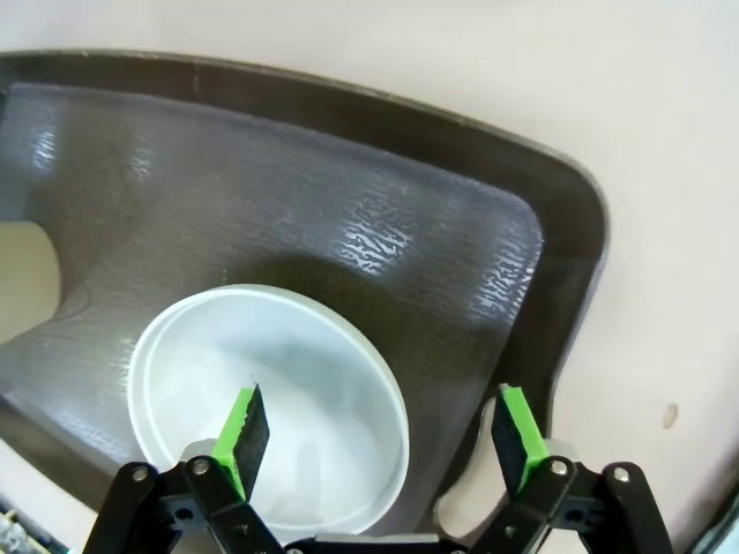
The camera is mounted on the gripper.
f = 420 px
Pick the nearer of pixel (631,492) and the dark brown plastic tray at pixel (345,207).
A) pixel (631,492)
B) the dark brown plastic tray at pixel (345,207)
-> A
